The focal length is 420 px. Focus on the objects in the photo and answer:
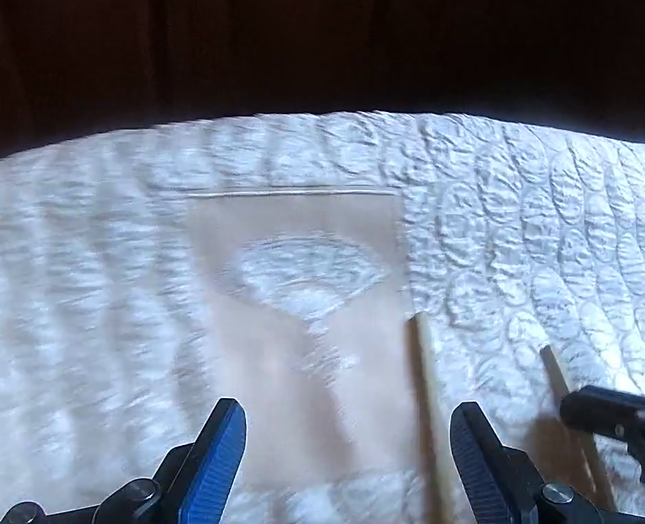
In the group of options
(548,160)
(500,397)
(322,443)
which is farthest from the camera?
(548,160)

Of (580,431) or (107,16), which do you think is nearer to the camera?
(580,431)

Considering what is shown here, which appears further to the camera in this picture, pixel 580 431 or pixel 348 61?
pixel 348 61

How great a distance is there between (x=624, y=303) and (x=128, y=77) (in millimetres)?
788

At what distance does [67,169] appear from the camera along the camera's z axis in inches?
6.86

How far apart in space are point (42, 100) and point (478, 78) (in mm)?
895

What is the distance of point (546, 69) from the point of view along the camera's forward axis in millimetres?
845

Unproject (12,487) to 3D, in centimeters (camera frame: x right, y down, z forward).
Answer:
(-14.2, 9.4, 13.2)

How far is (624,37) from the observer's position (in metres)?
0.61

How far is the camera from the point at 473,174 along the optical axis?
0.22 meters

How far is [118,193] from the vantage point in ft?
0.59

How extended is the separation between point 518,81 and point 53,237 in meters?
1.01

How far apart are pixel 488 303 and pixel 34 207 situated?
9.25 inches

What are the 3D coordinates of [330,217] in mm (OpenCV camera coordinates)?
(4, -21, 201)

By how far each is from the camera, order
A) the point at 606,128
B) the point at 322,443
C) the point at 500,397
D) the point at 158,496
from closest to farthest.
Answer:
the point at 158,496
the point at 322,443
the point at 500,397
the point at 606,128

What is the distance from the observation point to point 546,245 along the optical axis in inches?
8.97

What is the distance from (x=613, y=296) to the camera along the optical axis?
230mm

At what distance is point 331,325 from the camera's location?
19.4 cm

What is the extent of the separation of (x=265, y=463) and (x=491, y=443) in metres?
0.10

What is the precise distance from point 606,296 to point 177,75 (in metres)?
0.74

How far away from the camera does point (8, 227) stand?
164mm

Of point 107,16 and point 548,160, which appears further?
point 107,16

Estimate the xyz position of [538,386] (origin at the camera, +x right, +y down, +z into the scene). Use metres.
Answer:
(0.113, 0.063, 0.194)
